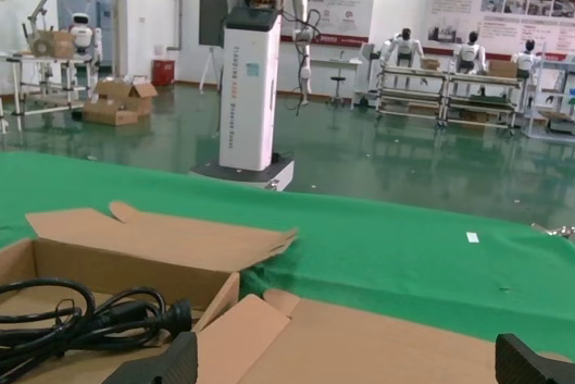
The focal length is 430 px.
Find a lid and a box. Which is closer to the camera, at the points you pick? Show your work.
Lid: at (192, 243), depth ≈ 56.8 cm
Box: at (499, 69), depth ≈ 564.4 cm
Depths: 56.8 < 564.4
Closer: lid
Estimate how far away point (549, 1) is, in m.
5.768
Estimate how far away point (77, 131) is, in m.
4.266
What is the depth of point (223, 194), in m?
0.799
